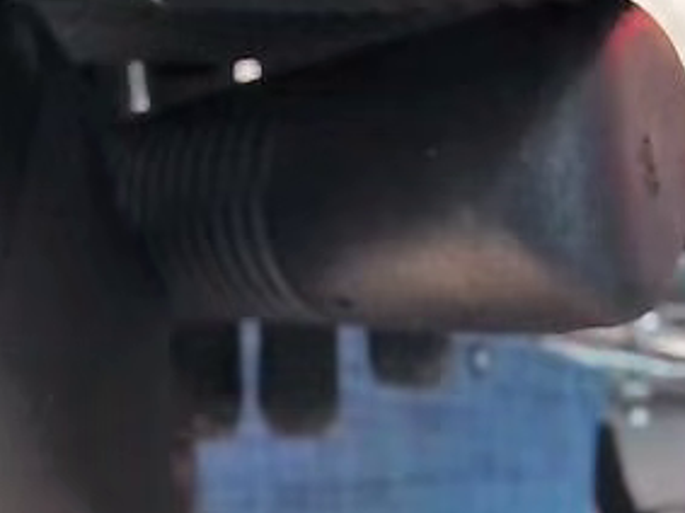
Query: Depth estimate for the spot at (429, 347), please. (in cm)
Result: 13.2cm
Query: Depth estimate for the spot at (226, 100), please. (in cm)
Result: 7.9cm
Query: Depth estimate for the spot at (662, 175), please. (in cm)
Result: 7.8cm
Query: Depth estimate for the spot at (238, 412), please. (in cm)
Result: 12.4cm
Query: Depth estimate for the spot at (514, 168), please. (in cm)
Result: 6.9cm
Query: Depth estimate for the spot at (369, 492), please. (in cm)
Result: 22.8cm
